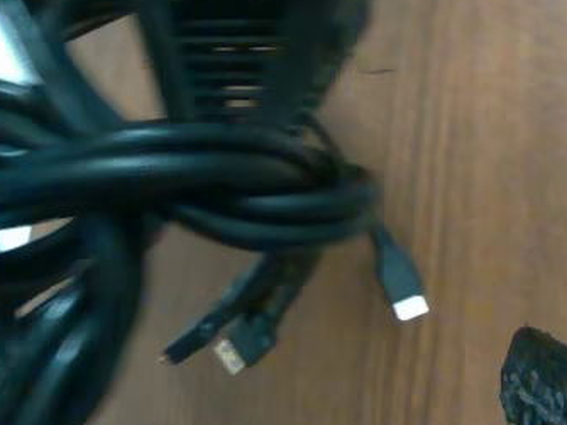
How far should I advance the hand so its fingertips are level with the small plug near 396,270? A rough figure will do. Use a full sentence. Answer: For the fingertips to be even with the small plug near 396,270, the arm must advance 18 cm.
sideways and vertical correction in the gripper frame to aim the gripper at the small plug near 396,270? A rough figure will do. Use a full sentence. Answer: To line the gripper up with the small plug near 396,270 in its own frame, it should move 8 cm right and 12 cm down.
